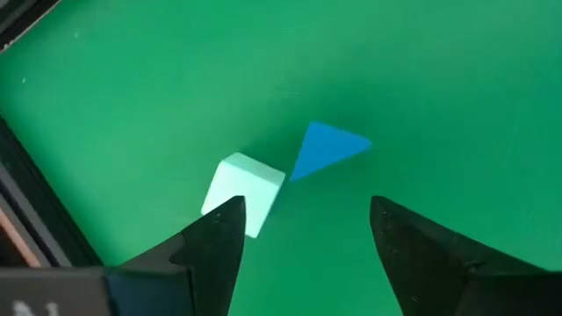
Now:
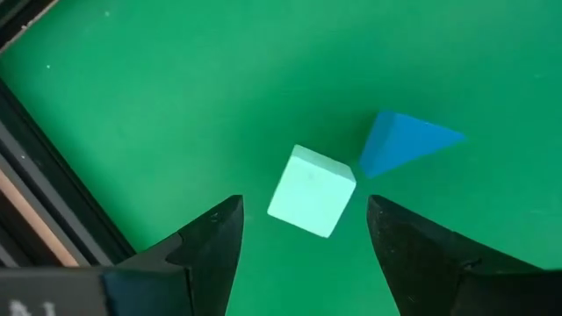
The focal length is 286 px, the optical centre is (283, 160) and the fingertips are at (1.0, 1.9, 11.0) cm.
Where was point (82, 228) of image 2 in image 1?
[45, 229]
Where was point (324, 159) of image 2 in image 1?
[252, 163]
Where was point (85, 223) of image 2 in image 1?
[48, 224]
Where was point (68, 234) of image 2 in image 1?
[31, 235]
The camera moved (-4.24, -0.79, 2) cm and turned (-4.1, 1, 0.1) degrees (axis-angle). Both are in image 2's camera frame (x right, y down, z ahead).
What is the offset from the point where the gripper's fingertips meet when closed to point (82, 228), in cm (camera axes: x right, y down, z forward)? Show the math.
In image 1: (45, 229)
Lens distortion: small
Without the rotation = (45, 229) rotated by (4.1, -1, -0.1) degrees = (40, 209)
Disparity in x = 40 − 82 = -42 px
Pixels from centre = 40 − 283 = -243 px
Depth = (focal length × move right − pixels from centre × move ahead) / disparity = (286 × (-4.24) − (-243) × 2) / (-42) = (-1212.64 − (-486)) / (-42) = -726.64 / (-42) = 17.3 cm
Right of the camera = (x − centre x) × depth / focal length = (82 − 283) × 17.3 / 286 = -12.2 cm
Down from the camera = (y − centre y) × depth / focal length = (228 − 160) × 17.3 / 286 = 4.1 cm
Offset = (right, down, depth) − fingertips = (-12.2, 4.1, 17.3) − (1.0, 1.9, 11.0) = (-13.2, 2.2, 6.3) cm
Between the fingers? no
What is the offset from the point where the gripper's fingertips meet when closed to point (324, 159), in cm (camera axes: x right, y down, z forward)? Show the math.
In image 1: (252, 163)
Lens distortion: small
Without the rotation = (252, 163) rotated by (4.1, -1, -0.1) degrees = (247, 143)
Disparity in x = 247 − 324 = -77 px
Pixels from centre = 247 − 283 = -36 px
Depth = (focal length × move right − pixels from centre × move ahead) / disparity = (286 × (-4.24) − (-36) × 2) / (-77) = (-1212.64 − (-72)) / (-77) = -1140.64 / (-77) = 14.8 cm
Right of the camera = (x − centre x) × depth / focal length = (324 − 283) × 14.8 / 286 = 2.1 cm
Down from the camera = (y − centre y) × depth / focal length = (159 − 160) × 14.8 / 286 = -0.1 cm
Offset = (right, down, depth) − fingertips = (2.1, -0.1, 14.8) − (1.0, 1.9, 11.0) = (1.1, -2.0, 3.8) cm
Between the fingers? no
